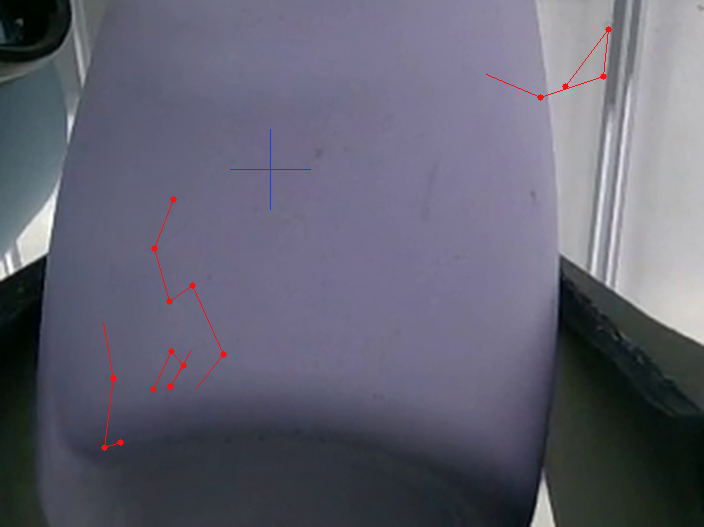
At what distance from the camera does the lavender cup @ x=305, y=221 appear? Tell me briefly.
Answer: About 9.5 centimetres.
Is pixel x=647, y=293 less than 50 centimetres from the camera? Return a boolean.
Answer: true
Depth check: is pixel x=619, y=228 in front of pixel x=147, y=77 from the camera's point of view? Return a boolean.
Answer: false
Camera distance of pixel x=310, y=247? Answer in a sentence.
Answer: I'd estimate 9.4 centimetres.
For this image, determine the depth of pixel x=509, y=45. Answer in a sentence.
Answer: The camera is 11.8 centimetres from pixel x=509, y=45.
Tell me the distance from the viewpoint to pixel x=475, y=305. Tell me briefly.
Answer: Depth: 9.8 centimetres.
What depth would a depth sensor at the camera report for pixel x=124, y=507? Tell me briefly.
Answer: 10.0 centimetres or so.
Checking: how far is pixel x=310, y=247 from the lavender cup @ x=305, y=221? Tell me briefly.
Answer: About 0.3 centimetres.
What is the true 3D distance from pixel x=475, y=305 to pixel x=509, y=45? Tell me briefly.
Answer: Estimated: 3.9 centimetres.
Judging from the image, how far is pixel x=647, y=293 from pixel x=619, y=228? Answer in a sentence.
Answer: It's about 2.6 centimetres.
